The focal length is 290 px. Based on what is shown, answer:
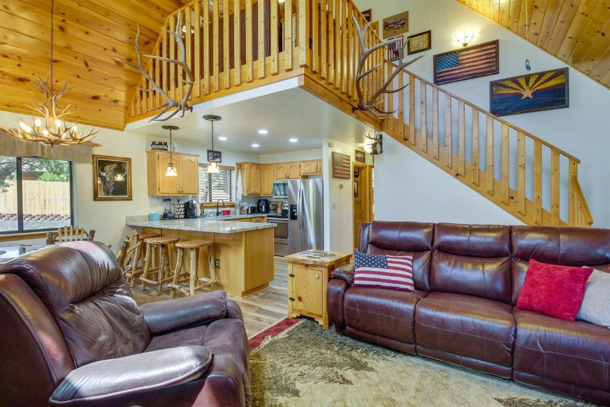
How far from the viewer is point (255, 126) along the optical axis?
4.47 m

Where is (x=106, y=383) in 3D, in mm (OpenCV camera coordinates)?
(-718, 652, 1035)

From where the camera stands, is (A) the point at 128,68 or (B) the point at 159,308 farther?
(A) the point at 128,68

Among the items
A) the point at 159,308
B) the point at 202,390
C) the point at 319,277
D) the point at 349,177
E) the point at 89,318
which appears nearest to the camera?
the point at 202,390

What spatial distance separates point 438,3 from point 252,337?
6204 millimetres

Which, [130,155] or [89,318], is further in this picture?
[130,155]

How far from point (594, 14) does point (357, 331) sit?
4.53 m

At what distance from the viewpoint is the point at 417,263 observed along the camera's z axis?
8.86ft

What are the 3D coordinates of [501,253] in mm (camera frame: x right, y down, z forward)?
(1691, 431, 2461)

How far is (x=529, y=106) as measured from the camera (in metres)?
4.48

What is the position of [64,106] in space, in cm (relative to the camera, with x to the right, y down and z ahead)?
(-333, -133, 395)

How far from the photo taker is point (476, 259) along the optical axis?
2531mm

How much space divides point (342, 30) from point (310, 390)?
372cm

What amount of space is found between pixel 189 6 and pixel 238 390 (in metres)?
4.42

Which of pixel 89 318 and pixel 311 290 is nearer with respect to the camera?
pixel 89 318

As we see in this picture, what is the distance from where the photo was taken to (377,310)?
90.7 inches

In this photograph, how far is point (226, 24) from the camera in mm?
3318

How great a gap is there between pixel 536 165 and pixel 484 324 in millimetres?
2638

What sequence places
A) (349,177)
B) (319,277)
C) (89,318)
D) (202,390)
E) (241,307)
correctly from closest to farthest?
(202,390) < (89,318) < (319,277) < (241,307) < (349,177)

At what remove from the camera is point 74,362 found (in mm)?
1148

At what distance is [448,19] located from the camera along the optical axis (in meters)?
5.09

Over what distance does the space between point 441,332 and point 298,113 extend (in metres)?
2.91

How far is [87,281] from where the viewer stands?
1492mm
